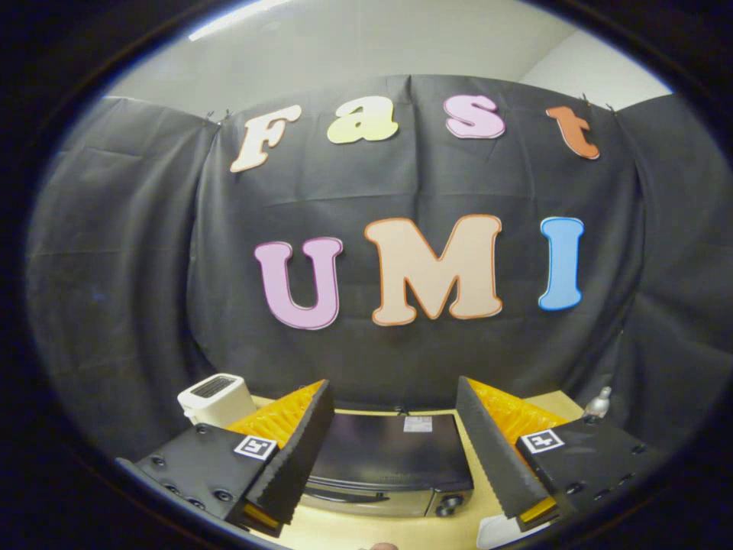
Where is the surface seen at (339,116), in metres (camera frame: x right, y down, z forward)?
(-0.118, -0.645, 0.716)

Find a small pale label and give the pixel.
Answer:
[418, 425]

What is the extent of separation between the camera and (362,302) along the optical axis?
689 mm

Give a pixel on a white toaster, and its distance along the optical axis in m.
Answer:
(215, 397), 0.479 m

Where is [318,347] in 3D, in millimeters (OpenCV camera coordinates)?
(-154, 252, 735)

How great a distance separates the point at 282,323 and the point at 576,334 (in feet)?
3.122

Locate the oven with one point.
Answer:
(391, 463)

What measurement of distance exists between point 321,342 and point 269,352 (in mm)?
225

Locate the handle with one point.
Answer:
[350,497]

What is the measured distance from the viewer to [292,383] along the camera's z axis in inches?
30.39

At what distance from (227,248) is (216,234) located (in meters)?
0.098

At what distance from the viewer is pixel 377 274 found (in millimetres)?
673

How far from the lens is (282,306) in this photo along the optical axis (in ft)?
2.494

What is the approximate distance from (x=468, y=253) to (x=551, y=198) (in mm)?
342

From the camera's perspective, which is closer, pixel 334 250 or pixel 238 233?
pixel 334 250

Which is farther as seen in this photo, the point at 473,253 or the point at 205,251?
the point at 205,251

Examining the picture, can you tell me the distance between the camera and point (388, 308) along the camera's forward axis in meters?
0.665

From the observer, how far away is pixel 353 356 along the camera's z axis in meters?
0.706

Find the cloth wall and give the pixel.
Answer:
(131, 266)

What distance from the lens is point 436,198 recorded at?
24.87 inches

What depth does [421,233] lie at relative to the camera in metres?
0.637

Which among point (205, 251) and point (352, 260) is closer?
point (352, 260)

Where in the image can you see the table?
(476, 504)
